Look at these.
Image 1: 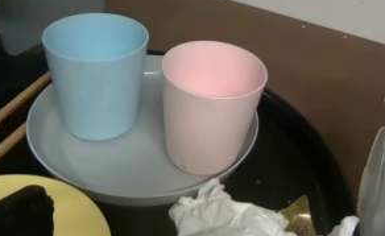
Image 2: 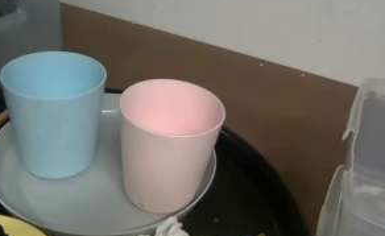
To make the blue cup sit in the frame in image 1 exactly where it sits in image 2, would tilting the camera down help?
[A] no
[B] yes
[A]
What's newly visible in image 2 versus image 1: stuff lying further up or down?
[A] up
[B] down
[A]
